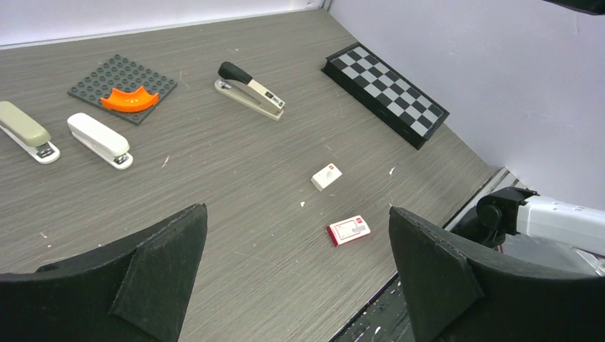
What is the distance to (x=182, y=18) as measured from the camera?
0.721 m

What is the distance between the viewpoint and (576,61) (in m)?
0.618

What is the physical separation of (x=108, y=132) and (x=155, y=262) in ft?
1.435

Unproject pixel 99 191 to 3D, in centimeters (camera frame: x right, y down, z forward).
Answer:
(-29.7, 2.7, 44.7)

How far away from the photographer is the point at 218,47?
704mm

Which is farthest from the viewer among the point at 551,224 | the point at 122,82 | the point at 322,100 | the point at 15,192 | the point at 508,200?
the point at 322,100

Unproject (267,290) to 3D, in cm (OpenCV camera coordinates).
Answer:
(-5.0, 17.1, 44.8)

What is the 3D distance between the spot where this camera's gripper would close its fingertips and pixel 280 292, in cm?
34.2

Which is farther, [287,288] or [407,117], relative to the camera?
[407,117]

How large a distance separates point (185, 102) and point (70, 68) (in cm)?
20.3

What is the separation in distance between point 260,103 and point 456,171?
1.586 ft

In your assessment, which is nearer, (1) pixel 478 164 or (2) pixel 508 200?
(2) pixel 508 200

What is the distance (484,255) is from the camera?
8.2 cm

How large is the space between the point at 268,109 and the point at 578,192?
2.417 ft

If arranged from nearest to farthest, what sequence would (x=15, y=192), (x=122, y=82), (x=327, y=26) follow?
(x=15, y=192) → (x=122, y=82) → (x=327, y=26)

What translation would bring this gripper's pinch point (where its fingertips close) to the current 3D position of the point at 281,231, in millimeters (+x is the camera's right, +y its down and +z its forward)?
(-32, 77, 355)

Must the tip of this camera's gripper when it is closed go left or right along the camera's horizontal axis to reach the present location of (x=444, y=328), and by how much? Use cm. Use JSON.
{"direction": "right", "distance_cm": 4.4}

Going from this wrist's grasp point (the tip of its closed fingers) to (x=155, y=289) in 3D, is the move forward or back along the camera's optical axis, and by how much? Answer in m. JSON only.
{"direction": "back", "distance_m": 0.054}

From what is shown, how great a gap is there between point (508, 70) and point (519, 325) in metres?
0.828

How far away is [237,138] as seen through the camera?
57.9 cm

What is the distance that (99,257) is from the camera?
0.080m

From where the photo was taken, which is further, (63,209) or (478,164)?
(478,164)

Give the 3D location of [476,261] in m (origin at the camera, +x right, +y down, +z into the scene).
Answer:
(0.043, 0.022, 0.076)

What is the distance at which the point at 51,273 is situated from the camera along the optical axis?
0.063 meters

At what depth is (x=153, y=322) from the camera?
0.094m

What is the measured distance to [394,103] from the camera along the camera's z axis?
733 millimetres

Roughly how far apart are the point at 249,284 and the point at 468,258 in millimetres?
408
